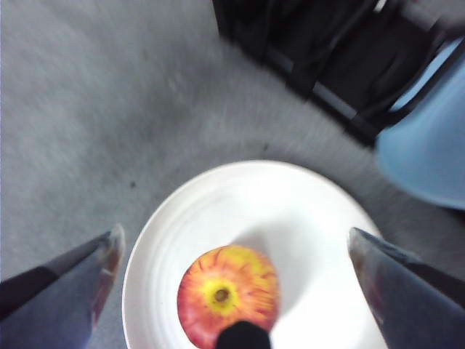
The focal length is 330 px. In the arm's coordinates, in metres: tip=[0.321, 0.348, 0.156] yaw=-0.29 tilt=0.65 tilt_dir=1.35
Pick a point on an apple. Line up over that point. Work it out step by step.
Apple: at (227, 294)
Spot straight below the gripper: (243, 247)
Error right in the image ≈ -0.009 m
Error up in the image ≈ -0.028 m
Image right, in the arm's axes = (cos(yaw), sin(yaw)) = (cos(-0.29), sin(-0.29)) = (0.958, -0.286)
Image up, in the arm's axes = (-sin(yaw), cos(yaw)) = (0.286, 0.958)
Move = error right × image right + error up × image up = -0.009 × (0.958, -0.286) + (-0.028) × (0.286, 0.958) = (-0.017, -0.024) m
Goal = tip + move = (0.321, 0.348) + (-0.017, -0.024) = (0.304, 0.324) m
Distance to move = √((-0.017)² + (-0.024)²) = 0.029 m
Lined up to begin with (within 0.02 m)? 0.029 ≥ 0.02, so no
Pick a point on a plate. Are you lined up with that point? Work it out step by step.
Plate: at (290, 211)
Spot straight below the gripper: (243, 247)
Error right in the image ≈ 0.037 m
Error up in the image ≈ 0.032 m
Image right, in the arm's axes = (cos(yaw), sin(yaw)) = (cos(-0.29), sin(-0.29)) = (0.958, -0.286)
Image up, in the arm's axes = (-sin(yaw), cos(yaw)) = (0.286, 0.958)
Move = error right × image right + error up × image up = 0.037 × (0.958, -0.286) + 0.032 × (0.286, 0.958) = (0.045, 0.020) m
Goal = tip + move = (0.321, 0.348) + (0.045, 0.020) = (0.366, 0.368) m
Distance to move = √(0.045² + 0.020²) = 0.049 m
Lined up (within 0.02 m)? 0.049 ≥ 0.02, so no
